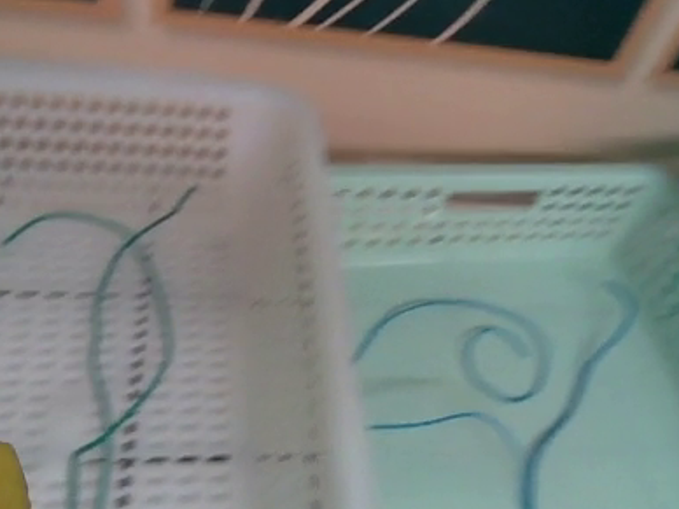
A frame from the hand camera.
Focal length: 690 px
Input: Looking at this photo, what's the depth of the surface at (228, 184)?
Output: 446 millimetres.
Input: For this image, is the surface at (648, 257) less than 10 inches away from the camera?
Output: No.
